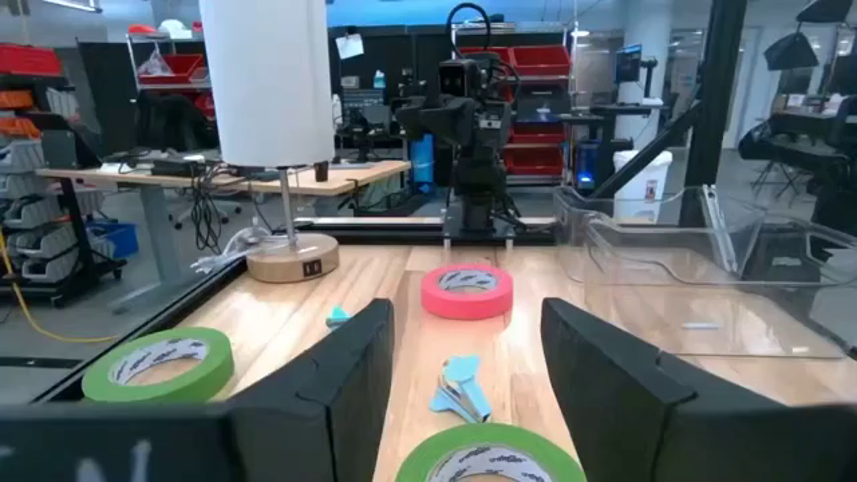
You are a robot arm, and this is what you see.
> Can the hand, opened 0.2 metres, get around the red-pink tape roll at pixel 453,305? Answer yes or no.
yes
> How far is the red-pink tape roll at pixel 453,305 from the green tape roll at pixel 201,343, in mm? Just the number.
270
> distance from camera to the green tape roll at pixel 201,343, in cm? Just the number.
43.3
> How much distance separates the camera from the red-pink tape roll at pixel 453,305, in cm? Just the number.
51.2
